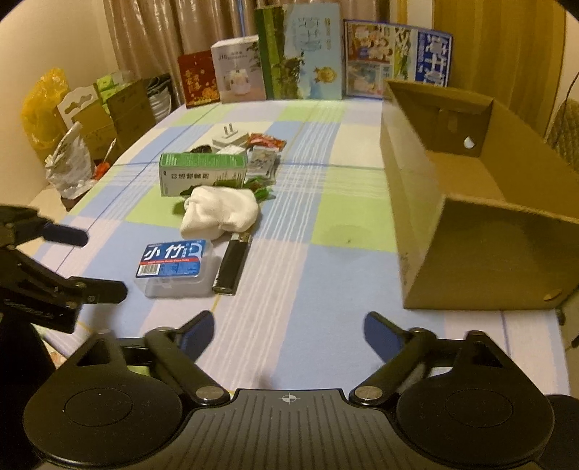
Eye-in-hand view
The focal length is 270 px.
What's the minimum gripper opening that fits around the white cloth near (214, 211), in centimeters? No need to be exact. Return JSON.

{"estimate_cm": 9}

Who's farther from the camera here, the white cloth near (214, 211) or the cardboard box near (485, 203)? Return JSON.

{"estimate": "white cloth"}

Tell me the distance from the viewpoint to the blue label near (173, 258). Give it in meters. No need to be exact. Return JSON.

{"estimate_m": 0.26}

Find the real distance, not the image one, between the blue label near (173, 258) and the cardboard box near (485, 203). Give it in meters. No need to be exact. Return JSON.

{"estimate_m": 0.27}

